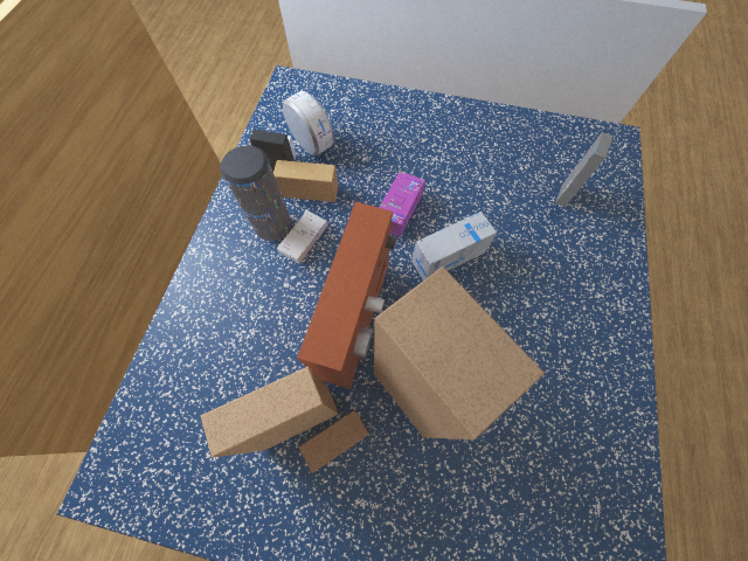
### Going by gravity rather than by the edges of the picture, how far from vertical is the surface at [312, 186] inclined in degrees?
1

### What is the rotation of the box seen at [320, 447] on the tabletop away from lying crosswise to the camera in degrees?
32

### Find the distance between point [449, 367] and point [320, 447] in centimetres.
23.5

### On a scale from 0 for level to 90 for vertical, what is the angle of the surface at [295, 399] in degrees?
0

